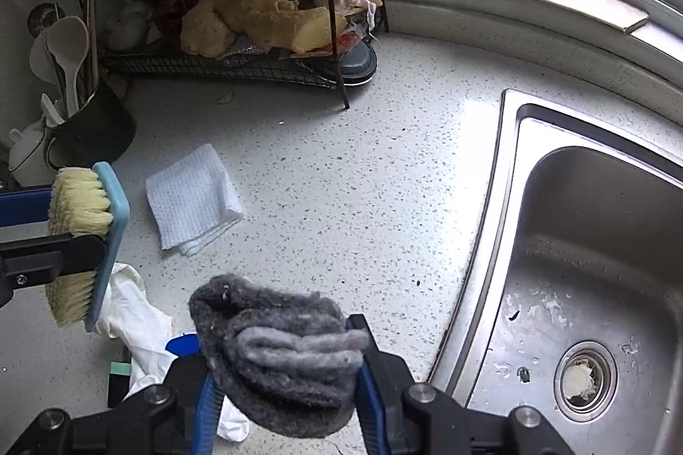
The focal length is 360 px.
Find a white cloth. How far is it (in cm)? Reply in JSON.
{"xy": [191, 196], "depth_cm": 31.2}
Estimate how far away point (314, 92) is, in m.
0.35
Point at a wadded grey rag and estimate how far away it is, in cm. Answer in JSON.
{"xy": [283, 356], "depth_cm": 8.5}
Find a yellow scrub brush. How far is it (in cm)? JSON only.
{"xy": [90, 205], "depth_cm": 12.7}
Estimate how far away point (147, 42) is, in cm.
40.7
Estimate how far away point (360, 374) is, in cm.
8.8
